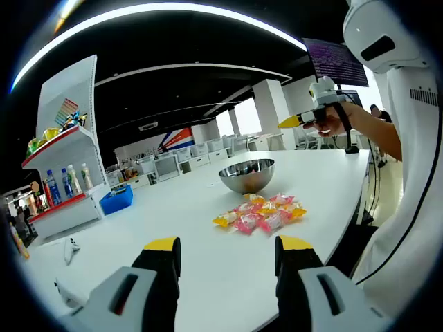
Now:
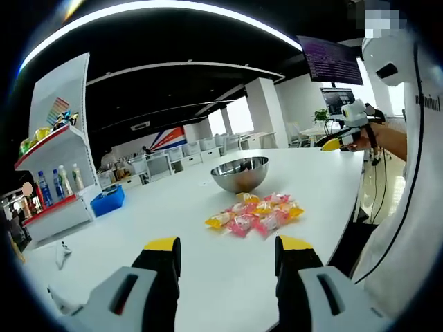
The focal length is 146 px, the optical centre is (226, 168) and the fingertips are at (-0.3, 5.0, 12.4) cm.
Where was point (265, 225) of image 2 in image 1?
[269, 224]
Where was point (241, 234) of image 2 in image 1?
[247, 232]
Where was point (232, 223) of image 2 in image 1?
[238, 221]
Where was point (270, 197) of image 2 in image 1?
[275, 198]
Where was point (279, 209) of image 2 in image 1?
[284, 210]
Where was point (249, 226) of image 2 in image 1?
[254, 225]
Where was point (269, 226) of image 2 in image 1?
[273, 225]
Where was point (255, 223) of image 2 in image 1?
[260, 222]
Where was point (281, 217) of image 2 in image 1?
[285, 217]
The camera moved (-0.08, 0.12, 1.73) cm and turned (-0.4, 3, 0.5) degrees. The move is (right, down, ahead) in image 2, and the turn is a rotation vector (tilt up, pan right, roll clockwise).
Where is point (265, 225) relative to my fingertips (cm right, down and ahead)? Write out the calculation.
In image 1: (269, 224)
Lens distortion: small
With the camera's turn undone = (269, 224) rotated by (0.4, -3, -0.5) degrees = (261, 222)
Parallax in x = 261 - 265 = -4 px, too small to triangulate
Estimated depth: about 26.0 cm
Right of the camera: about 7.4 cm
Down from the camera: about 11.1 cm
From the fingertips = (right, down, depth) - fingertips = (7.4, 11.1, 26.0) - (-0.3, 5.0, 12.4) = (7.7, 6.1, 13.6) cm
Would the fingertips close on that exact spot? no
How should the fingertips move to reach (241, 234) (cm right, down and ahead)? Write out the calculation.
In image 1: (247, 232)
Lens distortion: small
With the camera's turn undone = (247, 232) rotated by (0.4, -3, -0.5) degrees = (240, 230)
Parallax in y = 230 - 234 = -4 px, too small to triangulate
Estimated depth: about 27.3 cm
Right of the camera: about 3.0 cm
Down from the camera: about 13.4 cm
From the fingertips = (right, down, depth) - fingertips = (3.0, 13.4, 27.3) - (-0.3, 5.0, 12.4) = (3.3, 8.4, 14.9) cm
Would the fingertips close on that exact spot? no
